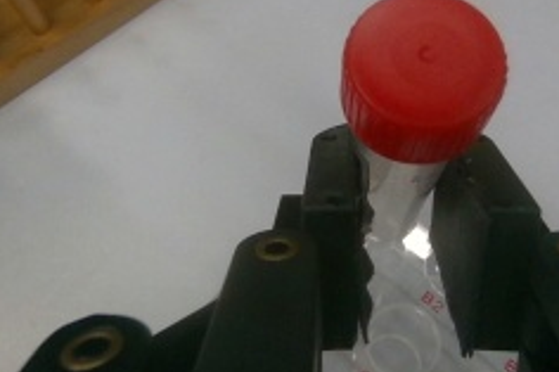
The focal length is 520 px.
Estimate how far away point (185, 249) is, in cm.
20.6
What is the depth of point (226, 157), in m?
0.23
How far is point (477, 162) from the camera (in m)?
0.09
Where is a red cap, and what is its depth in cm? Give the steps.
Location: (422, 72)
Edges: (344, 77), (505, 77)
Span in pixels = 505 - 344 = 161 px
True span ≈ 1.6 cm
Distance = focal length * true span / span in pixels = 520 * 1.6 / 161 = 5.2 cm
